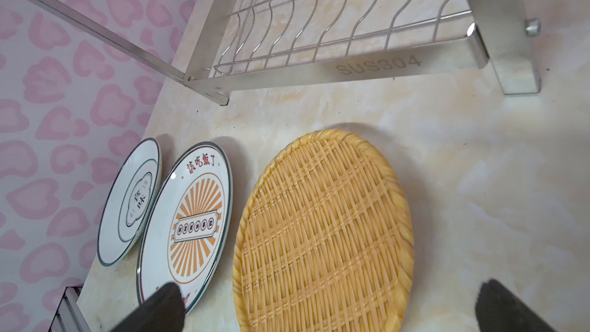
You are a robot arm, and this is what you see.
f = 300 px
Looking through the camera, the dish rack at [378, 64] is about 204 mm away.
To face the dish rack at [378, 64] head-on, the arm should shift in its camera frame up.
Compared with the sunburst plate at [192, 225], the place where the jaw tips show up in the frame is lower.
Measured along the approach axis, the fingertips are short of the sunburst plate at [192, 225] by 229 mm.
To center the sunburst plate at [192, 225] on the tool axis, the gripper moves 176 mm left and 187 mm down.
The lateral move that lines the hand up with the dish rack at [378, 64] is 34 mm right.
